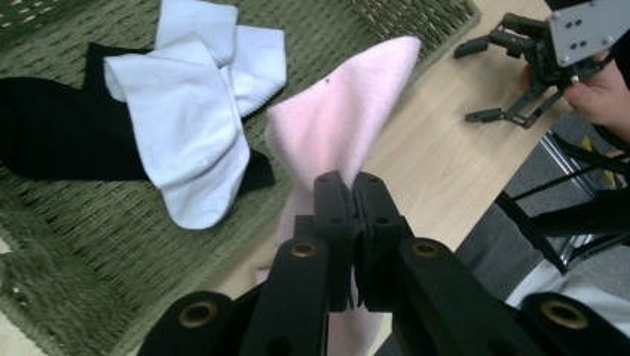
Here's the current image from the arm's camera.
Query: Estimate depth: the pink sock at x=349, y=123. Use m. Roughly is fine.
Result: approx. 0.12 m
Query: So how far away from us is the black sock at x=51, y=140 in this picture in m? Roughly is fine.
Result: approx. 0.26 m
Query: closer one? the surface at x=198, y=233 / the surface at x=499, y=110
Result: the surface at x=198, y=233
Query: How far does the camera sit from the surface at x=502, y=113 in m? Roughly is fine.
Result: approx. 0.38 m
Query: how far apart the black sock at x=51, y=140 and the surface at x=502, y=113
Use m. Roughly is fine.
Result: approx. 0.45 m
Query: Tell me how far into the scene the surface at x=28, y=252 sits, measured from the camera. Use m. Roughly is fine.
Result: approx. 0.20 m
